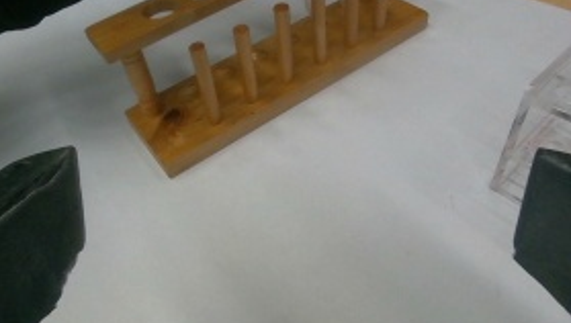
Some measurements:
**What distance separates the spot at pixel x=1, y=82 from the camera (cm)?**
About 37.7 cm

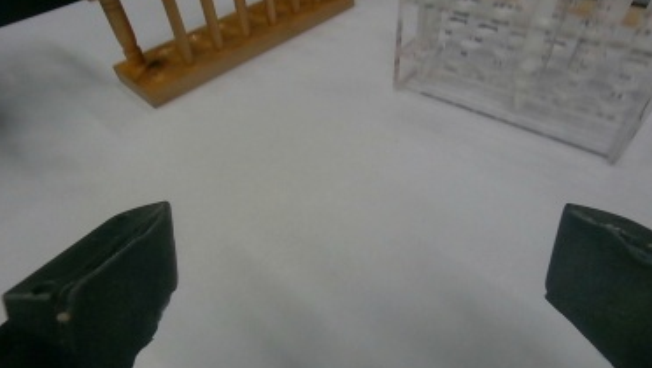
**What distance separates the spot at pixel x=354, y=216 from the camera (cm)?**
About 21.6 cm

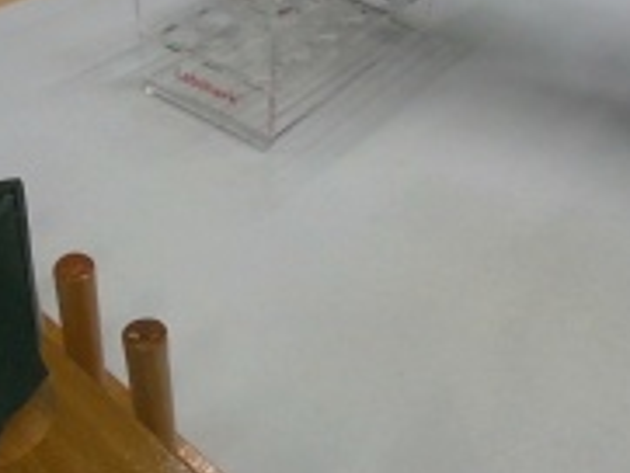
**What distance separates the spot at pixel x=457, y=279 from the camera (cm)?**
About 29.9 cm

